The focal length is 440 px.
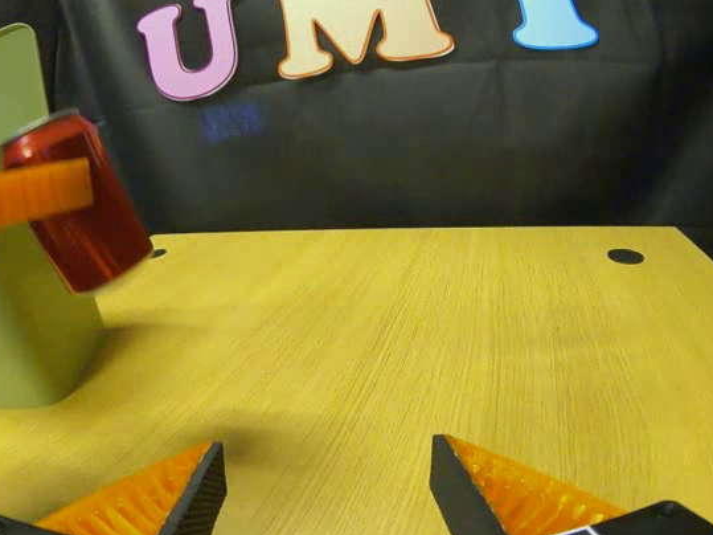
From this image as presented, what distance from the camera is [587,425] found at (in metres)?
0.280

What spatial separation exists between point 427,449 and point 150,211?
3.235 feet

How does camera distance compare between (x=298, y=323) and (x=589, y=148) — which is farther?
(x=589, y=148)

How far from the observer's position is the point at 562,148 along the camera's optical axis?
727 millimetres

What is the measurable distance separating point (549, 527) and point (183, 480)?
10.4 centimetres

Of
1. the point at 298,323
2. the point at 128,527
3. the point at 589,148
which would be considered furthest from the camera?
the point at 589,148

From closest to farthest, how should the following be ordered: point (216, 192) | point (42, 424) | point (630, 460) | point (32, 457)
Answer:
point (630, 460), point (32, 457), point (42, 424), point (216, 192)

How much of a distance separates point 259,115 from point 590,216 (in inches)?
27.69

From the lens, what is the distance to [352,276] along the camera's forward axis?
61.6 centimetres

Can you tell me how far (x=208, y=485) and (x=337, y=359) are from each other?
306mm

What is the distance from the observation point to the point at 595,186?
2.415 feet

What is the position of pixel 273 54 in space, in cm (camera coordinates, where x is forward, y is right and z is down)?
(79.0, -15.9, -50.0)

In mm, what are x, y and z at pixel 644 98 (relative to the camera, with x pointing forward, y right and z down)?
(640, 557, -374)

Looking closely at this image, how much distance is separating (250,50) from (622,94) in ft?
2.445

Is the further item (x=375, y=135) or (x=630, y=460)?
(x=375, y=135)

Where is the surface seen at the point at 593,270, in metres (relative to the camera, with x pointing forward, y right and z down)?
(0.541, 0.328, -0.001)

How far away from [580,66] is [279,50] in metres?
0.586

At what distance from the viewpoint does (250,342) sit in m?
0.464

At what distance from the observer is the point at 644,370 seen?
328 millimetres

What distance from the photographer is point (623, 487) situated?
8.40 inches

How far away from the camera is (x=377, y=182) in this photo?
0.847 m

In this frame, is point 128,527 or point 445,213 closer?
point 128,527

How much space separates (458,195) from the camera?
0.815 metres
